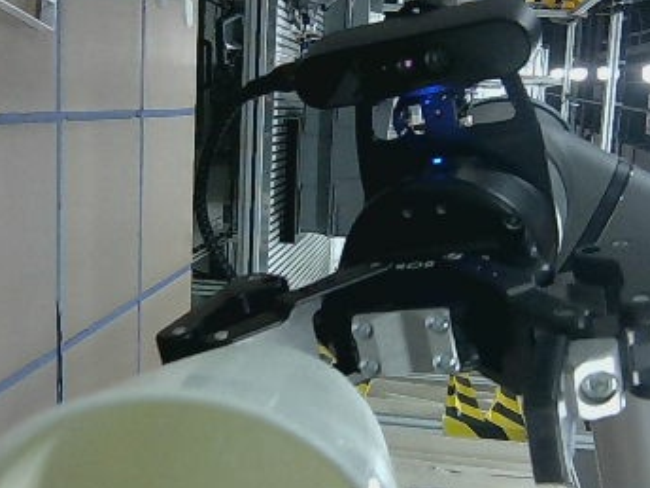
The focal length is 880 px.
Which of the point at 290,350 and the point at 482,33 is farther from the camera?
the point at 482,33

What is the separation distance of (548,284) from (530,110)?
0.07 metres

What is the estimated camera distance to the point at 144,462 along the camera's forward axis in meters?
0.19

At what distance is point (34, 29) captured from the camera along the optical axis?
0.81 metres

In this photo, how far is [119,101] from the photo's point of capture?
101.9 cm

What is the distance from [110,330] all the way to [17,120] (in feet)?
1.05

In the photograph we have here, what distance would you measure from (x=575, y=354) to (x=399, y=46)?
0.422 feet

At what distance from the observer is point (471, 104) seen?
34.1 cm

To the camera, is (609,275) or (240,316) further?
(240,316)

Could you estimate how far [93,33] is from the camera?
3.067ft

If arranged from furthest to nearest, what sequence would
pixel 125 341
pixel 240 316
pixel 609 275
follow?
1. pixel 125 341
2. pixel 240 316
3. pixel 609 275

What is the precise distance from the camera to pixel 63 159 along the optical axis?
88.3 cm

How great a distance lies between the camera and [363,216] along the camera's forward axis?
1.011 ft

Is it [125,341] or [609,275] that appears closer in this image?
[609,275]

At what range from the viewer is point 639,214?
0.39 m

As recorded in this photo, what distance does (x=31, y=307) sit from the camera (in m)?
0.84

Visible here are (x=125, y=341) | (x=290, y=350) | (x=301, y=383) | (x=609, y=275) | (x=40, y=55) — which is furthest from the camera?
(x=125, y=341)

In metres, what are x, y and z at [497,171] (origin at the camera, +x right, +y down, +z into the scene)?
(0.062, -0.026, 0.313)

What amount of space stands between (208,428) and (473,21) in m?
0.18

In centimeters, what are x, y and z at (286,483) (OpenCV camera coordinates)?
(-0.9, 5.3, 19.9)

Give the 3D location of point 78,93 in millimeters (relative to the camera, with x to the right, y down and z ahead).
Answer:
(-253, -154, 907)

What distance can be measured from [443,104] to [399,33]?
0.100 feet

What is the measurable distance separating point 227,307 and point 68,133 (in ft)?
2.11
